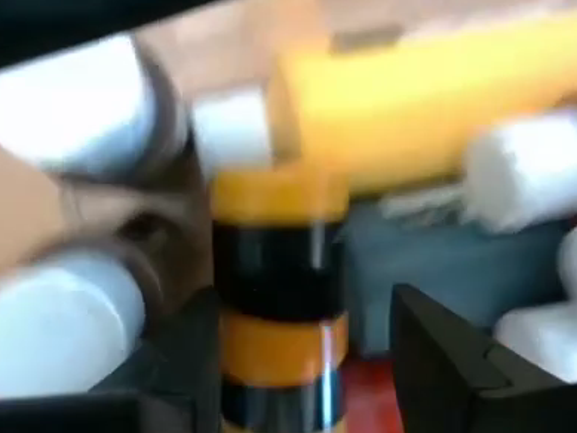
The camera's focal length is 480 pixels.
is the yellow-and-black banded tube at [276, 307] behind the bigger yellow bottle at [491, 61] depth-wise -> No
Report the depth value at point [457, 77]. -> It's 12.1cm away.
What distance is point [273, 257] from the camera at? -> Somewhere near 10.0cm.
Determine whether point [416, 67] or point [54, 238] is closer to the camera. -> Point [416, 67] is closer.
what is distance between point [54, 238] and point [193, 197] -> I get 5.4cm.
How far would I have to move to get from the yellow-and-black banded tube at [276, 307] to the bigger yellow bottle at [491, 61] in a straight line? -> It's about 8.1cm.
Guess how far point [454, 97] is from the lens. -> Approximately 12.1cm.
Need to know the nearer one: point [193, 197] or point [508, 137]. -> Point [508, 137] is nearer the lens.
